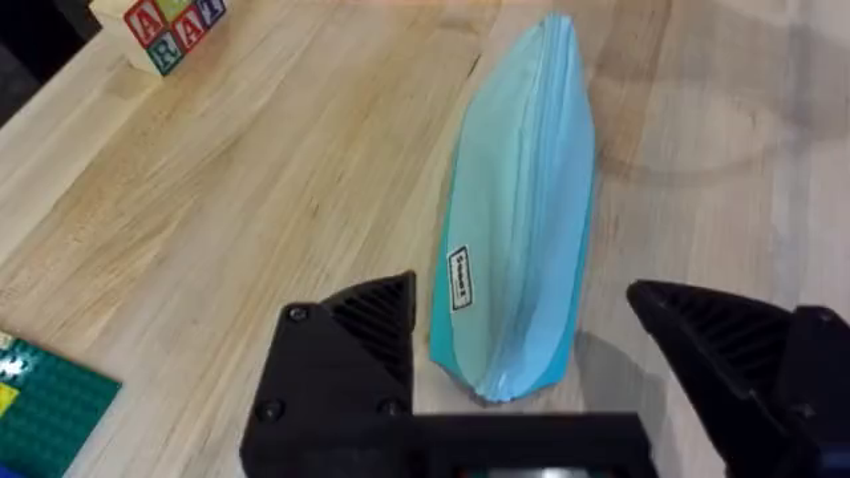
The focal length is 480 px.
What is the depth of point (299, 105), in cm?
37.1
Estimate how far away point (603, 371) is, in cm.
27.2
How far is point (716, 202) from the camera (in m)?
0.322
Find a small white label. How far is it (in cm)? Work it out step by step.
Position in the image: (461, 278)
Edges: (457, 250), (462, 307)
Apparent size = sqrt((462 - 457)^2 + (307 - 250)^2) = 57 px
True size: about 3.1 cm
Distance = focal length * true size / apparent size = 480 * 3.1 / 57 = 26.1 cm
